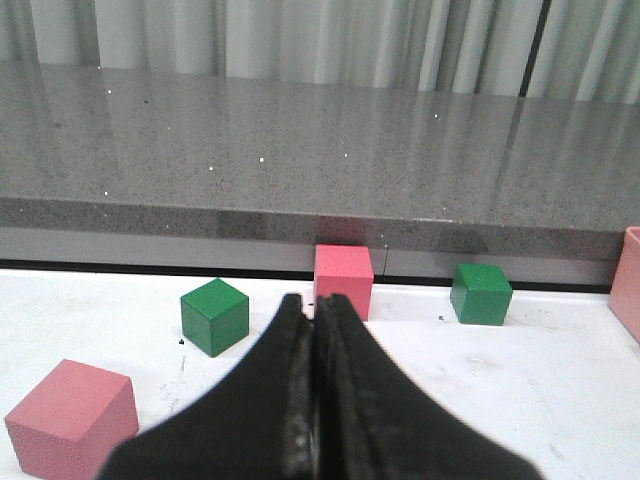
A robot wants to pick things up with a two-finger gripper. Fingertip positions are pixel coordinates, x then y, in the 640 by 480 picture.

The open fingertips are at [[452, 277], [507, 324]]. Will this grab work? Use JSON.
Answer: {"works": false, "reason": "blocked"}

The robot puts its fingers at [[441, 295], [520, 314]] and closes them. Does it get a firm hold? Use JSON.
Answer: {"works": true}

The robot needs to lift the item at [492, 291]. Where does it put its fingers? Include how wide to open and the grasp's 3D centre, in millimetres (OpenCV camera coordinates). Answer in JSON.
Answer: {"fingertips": [[443, 300], [514, 301]], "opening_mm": 82, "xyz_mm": [178, 93, 552]}

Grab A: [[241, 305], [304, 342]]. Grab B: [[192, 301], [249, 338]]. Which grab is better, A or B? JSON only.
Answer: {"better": "B", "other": "slips"}

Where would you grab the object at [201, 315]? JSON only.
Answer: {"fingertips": [[185, 348], [255, 308]]}

